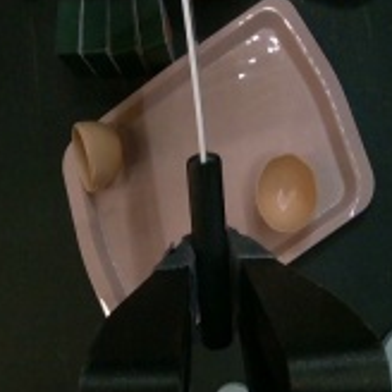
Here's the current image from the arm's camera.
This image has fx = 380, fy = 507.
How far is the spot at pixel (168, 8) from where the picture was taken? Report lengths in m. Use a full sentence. Relative to the camera, the spot at pixel (168, 8) sits at a depth of 0.338 m.
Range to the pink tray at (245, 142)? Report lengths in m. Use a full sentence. The pink tray at (245, 142) lies at roughly 0.305 m from the camera.
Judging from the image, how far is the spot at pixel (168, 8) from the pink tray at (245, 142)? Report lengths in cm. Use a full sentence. The distance from the spot at pixel (168, 8) to the pink tray at (245, 142) is 11.8 cm.
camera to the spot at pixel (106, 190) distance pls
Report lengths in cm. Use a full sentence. The camera is separated from the spot at pixel (106, 190) by 32.0 cm.
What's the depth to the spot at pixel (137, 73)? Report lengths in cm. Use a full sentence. Along the camera's viewing axis, the spot at pixel (137, 73) is 32.6 cm out.
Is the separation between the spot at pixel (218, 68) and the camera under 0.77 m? Yes.
